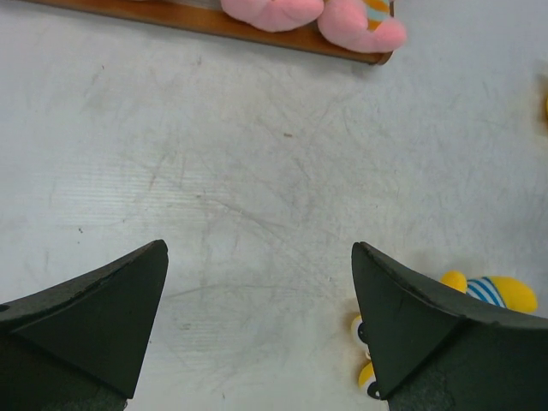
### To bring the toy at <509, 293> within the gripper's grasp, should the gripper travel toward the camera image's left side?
No

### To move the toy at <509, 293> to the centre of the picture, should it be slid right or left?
Left

